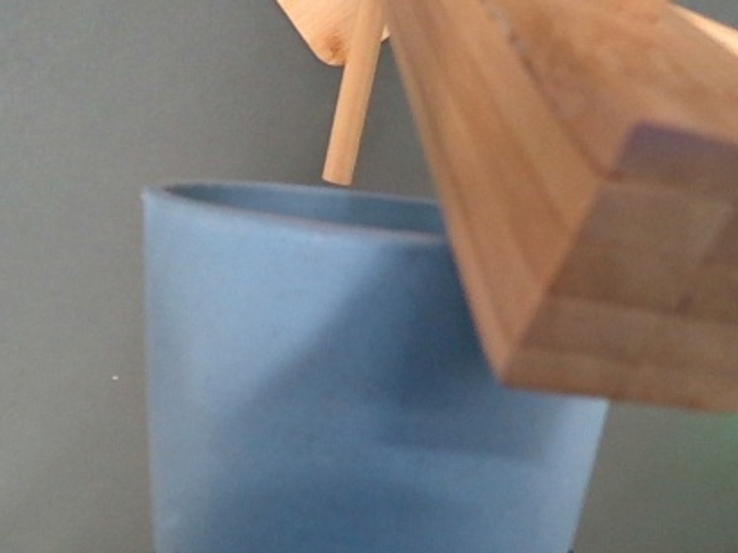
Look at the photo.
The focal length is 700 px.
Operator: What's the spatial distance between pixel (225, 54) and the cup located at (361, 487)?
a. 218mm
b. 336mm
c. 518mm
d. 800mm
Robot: b
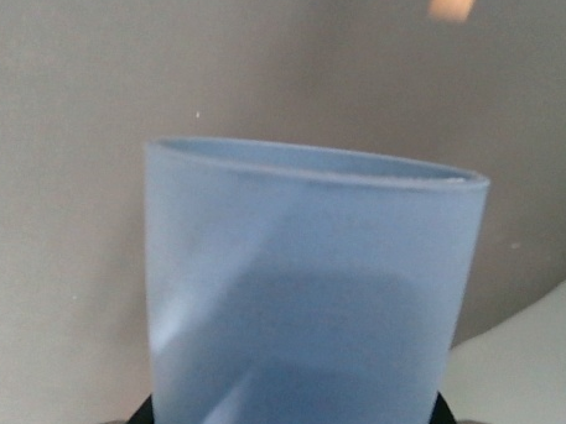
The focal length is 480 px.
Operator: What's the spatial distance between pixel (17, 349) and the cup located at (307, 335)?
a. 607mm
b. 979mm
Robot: b
